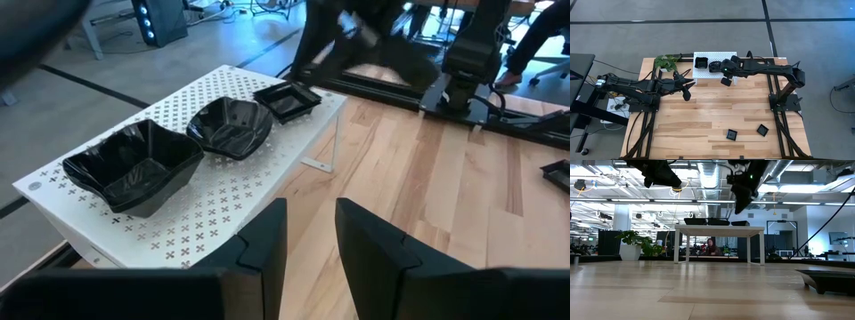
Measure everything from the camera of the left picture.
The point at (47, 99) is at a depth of 223.4 cm.
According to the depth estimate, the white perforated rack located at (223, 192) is 26.4 cm from the camera.
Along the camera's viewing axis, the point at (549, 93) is 220.5 cm out.
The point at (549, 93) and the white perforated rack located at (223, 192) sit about 290.2 cm from each other.
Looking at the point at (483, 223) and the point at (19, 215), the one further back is the point at (19, 215).
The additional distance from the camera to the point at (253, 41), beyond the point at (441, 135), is 259.8 cm.
